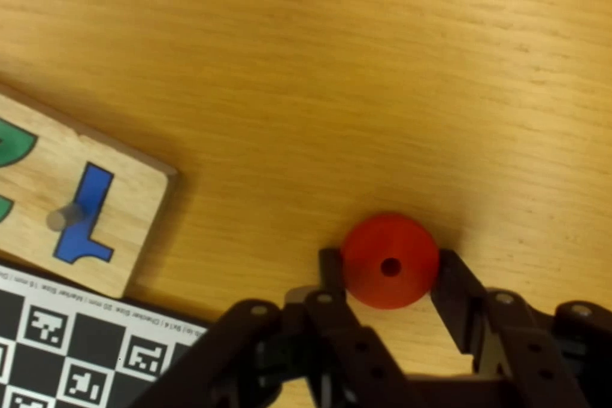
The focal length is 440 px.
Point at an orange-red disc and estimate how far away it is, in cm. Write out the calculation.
Pixel: (390, 251)
Opposite edges: (385, 212), (397, 308)
Span in pixels = √((397 - 385)² + (308 - 212)²) = 97 px
True span ≈ 3.6 cm
Distance from the camera = focal length × true span / span in pixels = 440 × 3.6 / 97 = 16.3 cm
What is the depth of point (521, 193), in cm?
16.1
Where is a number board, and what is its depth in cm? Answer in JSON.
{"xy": [55, 154], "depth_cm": 15.0}
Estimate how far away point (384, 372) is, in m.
0.089
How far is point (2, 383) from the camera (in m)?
0.179
